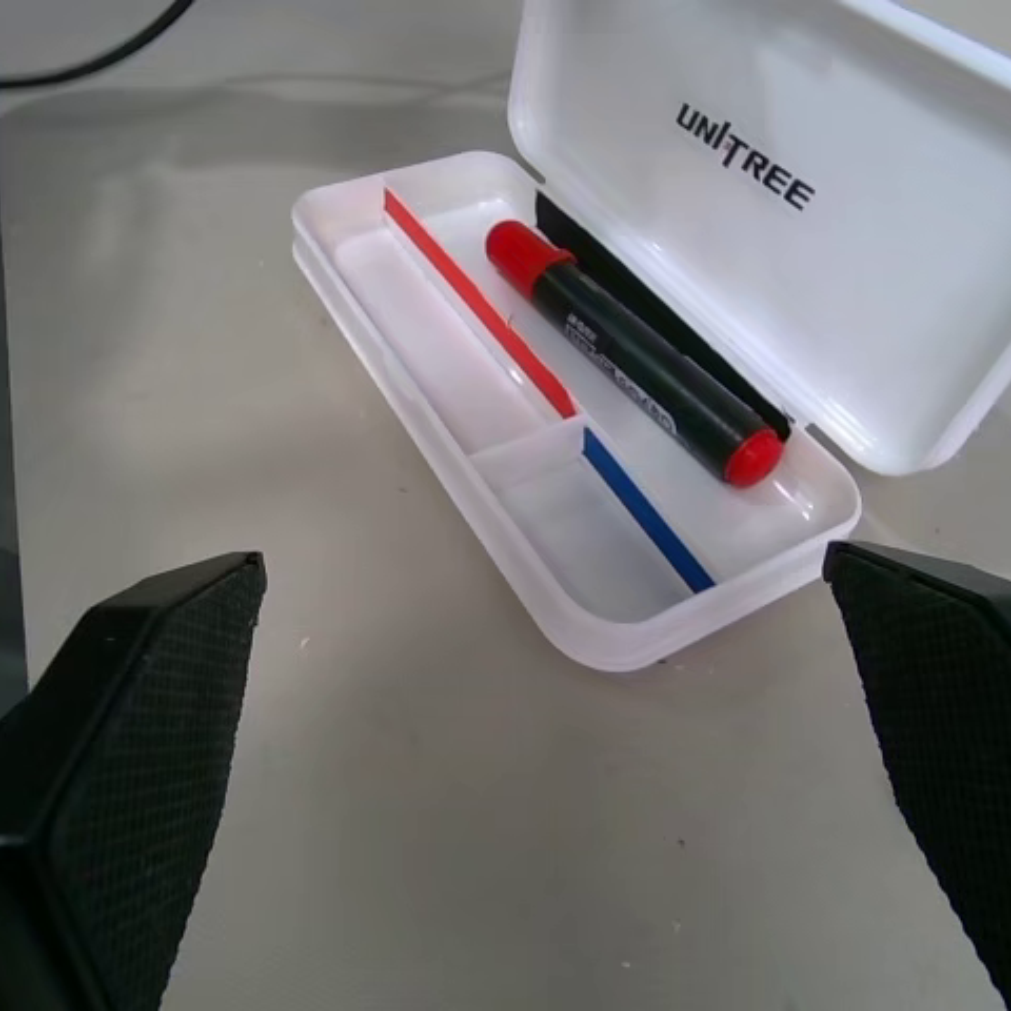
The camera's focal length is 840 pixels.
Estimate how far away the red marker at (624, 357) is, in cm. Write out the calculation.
Physical size ≈ 1.8 cm
Edge pixels: (609, 375), (650, 329)
Size in the image = √((650 − 609)² + (375 − 329)²) = 62 px
Depth = focal length × physical size ÷ size in the image = 840 × 1.8 ÷ 62 = 24.4 cm
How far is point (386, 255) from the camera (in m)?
0.305
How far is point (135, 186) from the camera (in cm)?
33.7
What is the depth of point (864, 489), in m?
0.244
